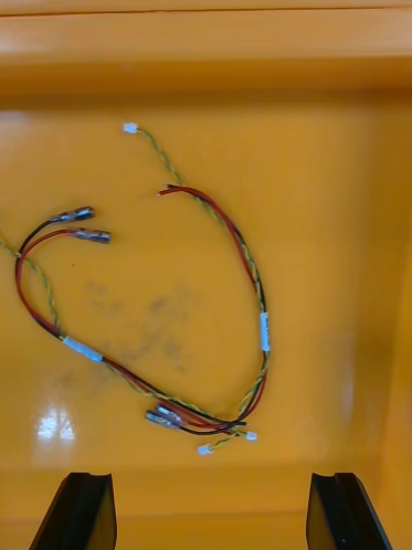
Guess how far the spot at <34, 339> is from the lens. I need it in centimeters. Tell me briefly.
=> About 24.9 centimetres.
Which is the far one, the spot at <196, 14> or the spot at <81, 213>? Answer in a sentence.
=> The farther one is the spot at <81, 213>.
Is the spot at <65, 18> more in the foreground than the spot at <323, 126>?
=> Yes.
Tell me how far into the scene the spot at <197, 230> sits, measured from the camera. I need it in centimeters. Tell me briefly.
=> Roughly 23.0 centimetres from the viewpoint.
